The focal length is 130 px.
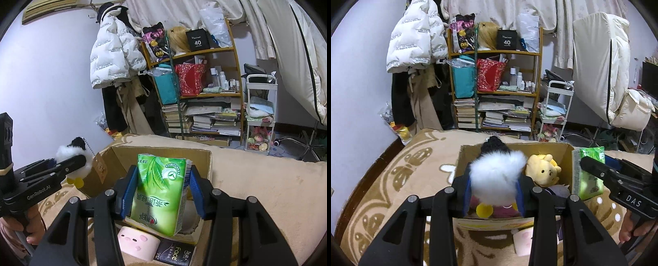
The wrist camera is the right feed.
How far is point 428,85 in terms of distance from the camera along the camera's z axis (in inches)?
33.78

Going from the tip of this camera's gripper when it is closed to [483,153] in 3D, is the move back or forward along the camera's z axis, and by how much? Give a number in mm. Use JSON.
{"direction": "back", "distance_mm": 27}

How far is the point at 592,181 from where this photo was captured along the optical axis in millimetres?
119

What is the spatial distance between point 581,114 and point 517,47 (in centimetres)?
100.5

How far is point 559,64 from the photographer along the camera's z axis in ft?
2.697

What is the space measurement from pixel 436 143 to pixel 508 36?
2.745ft

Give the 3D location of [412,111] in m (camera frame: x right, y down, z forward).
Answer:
(-0.657, -0.181, 0.873)

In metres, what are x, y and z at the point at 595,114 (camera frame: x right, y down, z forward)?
(1.202, -0.219, 1.110)

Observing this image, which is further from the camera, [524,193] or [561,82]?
[561,82]

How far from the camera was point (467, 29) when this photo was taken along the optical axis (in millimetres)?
672

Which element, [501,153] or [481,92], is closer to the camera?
[501,153]

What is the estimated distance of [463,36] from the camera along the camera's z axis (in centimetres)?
69.1

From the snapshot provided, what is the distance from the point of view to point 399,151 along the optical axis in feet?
3.240

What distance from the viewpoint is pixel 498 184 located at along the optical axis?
0.266 feet

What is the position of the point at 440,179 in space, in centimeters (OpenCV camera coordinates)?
(-13.7, 12.0, 29.5)

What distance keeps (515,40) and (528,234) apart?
101.4 cm

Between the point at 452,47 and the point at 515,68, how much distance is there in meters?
0.524

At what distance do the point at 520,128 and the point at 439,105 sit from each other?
29.58 inches

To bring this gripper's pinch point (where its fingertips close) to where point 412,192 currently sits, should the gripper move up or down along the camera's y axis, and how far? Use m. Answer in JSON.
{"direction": "down", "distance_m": 0.114}

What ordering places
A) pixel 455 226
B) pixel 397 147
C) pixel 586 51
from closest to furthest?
pixel 455 226, pixel 586 51, pixel 397 147

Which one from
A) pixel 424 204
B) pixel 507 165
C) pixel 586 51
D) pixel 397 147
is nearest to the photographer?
pixel 424 204

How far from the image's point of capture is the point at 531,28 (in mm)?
638

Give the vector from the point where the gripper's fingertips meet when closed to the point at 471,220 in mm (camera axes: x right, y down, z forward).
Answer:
(-27, 76, 1)

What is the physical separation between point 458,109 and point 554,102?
78.0cm

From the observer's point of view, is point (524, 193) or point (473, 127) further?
point (473, 127)

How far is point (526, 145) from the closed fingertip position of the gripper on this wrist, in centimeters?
13.8

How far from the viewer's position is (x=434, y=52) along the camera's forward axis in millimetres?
663
